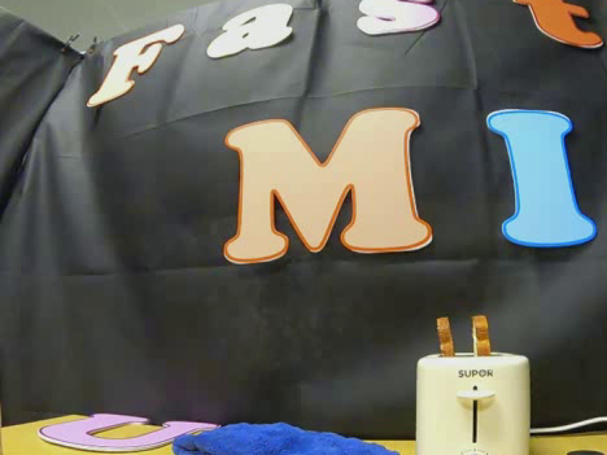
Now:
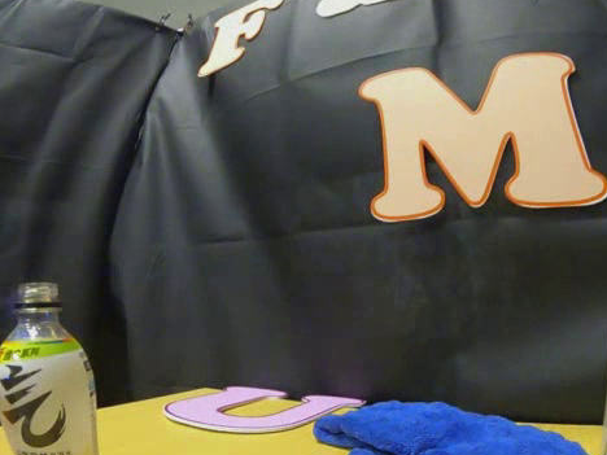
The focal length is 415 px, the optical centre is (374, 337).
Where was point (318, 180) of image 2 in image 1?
[180, 221]
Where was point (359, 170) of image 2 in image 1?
[217, 214]
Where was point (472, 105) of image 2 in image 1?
[322, 158]
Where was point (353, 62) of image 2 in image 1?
[226, 109]
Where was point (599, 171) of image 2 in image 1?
[425, 220]
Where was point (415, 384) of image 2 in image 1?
[263, 410]
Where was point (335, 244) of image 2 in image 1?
[191, 282]
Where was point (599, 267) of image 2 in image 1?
[421, 304]
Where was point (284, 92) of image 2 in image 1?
[160, 133]
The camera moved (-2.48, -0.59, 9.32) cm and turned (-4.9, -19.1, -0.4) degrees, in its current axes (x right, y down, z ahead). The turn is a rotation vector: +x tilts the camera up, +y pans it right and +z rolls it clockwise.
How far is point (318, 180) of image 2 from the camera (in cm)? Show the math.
Same point in image 1: (180, 221)
Lens distortion: too large to triangulate
Depth by eye: about 74.7 cm
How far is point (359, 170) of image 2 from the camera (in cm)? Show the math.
Same point in image 1: (217, 214)
Lens distortion: too large to triangulate
Depth by eye: about 69.7 cm
